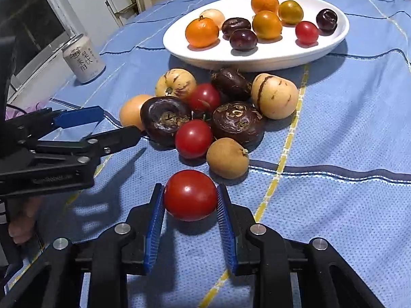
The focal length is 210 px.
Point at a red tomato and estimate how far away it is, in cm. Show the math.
Position in the image: (190, 195)
Endpoints: (163, 195), (217, 195)
Size in pixels = 217 − 163 = 54 px
Actual size ≈ 3.0 cm
Depth = focal length × actual size / size in pixels = 210 × 3.0 / 54 = 11.7 cm
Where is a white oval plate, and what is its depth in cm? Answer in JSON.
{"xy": [319, 55], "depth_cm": 16.4}
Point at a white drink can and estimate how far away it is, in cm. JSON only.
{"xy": [83, 59], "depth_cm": 33.8}
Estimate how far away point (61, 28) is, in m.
1.095
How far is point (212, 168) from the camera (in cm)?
13.8
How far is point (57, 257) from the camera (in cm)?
5.4
